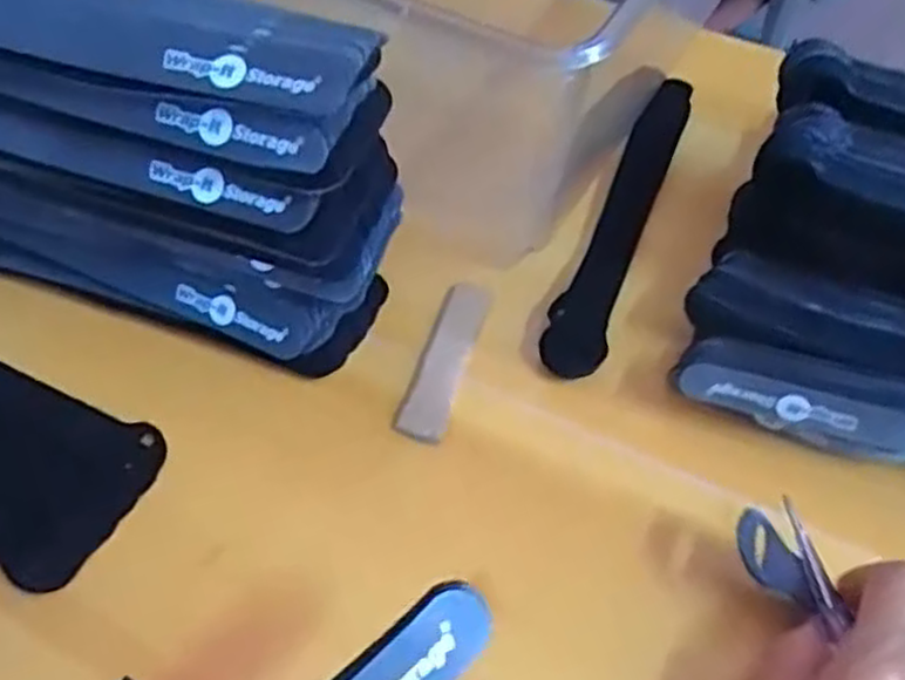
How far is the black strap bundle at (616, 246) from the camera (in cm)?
44.5
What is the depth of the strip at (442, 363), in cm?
40.1
